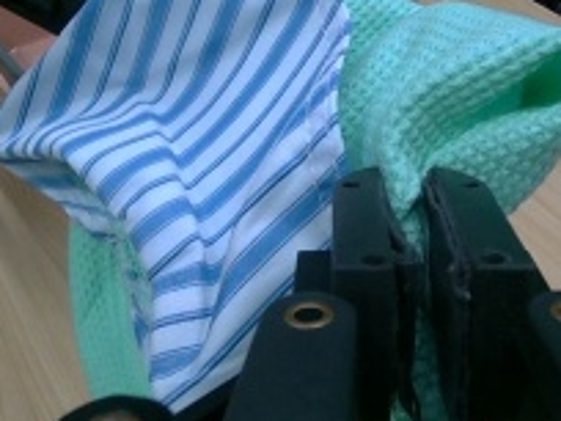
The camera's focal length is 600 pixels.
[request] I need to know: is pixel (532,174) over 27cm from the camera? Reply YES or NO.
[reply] NO.
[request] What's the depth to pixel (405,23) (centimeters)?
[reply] 12.7
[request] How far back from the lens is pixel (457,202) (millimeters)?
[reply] 88
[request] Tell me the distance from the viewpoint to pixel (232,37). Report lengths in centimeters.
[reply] 14.4
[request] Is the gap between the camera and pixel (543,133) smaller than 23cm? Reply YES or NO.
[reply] YES.
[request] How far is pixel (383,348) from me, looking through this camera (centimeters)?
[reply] 7.5
